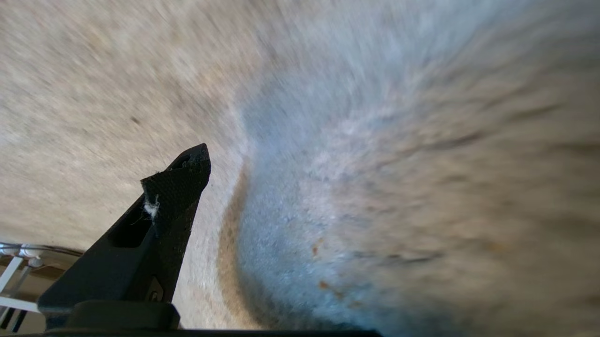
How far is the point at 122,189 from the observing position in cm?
29.6
